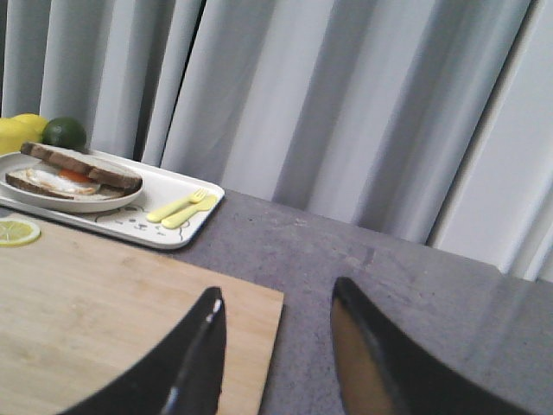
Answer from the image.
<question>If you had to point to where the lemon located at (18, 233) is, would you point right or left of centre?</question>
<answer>left</answer>
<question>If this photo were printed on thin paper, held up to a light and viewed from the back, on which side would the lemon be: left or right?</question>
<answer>right</answer>
